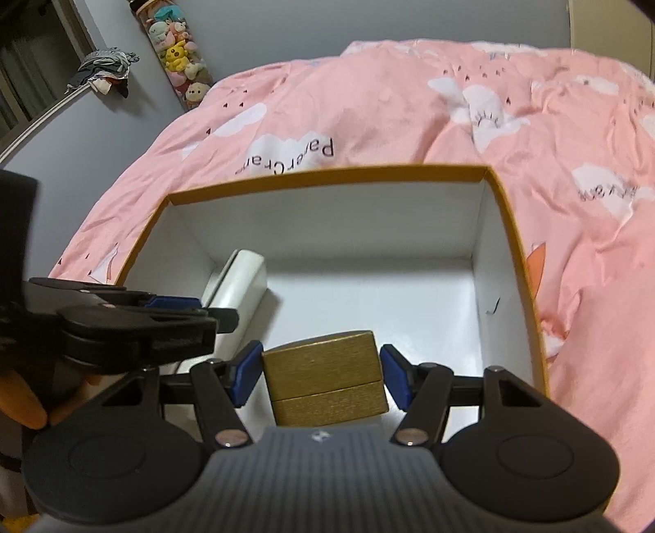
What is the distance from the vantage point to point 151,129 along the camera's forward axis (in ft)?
5.016

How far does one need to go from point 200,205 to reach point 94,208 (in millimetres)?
437

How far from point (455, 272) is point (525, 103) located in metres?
0.410

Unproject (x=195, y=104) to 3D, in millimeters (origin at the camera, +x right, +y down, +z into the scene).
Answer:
(-845, -1138, 1693)

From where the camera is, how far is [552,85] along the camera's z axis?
16.86 inches

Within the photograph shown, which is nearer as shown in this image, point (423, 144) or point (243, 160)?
point (423, 144)

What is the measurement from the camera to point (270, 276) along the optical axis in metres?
0.328

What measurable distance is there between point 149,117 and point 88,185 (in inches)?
24.83

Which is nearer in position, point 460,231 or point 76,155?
point 460,231

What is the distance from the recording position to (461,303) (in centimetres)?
25.9

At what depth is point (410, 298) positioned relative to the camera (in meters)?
0.277

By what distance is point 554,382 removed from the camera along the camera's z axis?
156 millimetres

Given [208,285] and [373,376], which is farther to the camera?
[208,285]

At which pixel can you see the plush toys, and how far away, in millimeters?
(180, 49), 1375 millimeters

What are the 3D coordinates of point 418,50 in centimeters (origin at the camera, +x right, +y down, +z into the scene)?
(25.7, -60.3, 62.9)

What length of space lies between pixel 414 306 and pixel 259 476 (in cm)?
24.6

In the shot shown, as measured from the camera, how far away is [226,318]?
203 millimetres

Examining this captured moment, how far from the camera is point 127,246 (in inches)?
13.46

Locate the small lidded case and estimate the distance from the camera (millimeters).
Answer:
(326, 375), 126 millimeters
